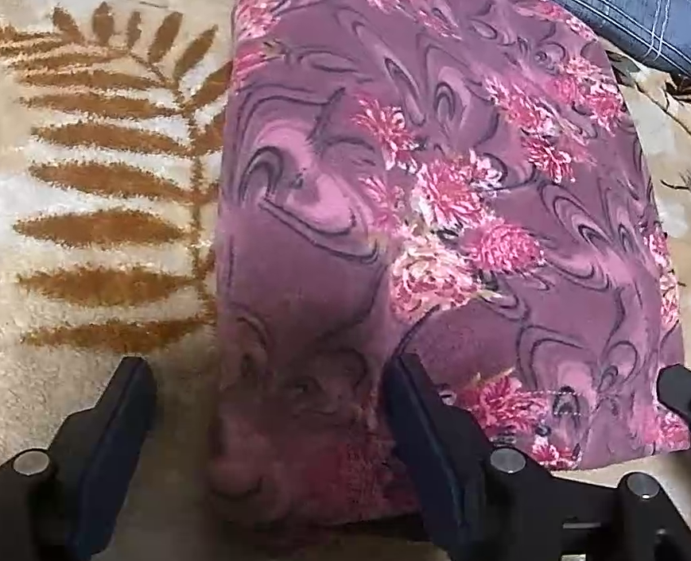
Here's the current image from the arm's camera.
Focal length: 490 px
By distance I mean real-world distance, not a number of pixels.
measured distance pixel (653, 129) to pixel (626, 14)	13.5 cm
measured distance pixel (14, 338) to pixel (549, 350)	14.6 cm
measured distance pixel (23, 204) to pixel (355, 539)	13.8 cm
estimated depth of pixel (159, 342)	12.4 cm
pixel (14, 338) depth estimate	10.7 cm
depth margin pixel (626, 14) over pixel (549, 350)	27.1 cm
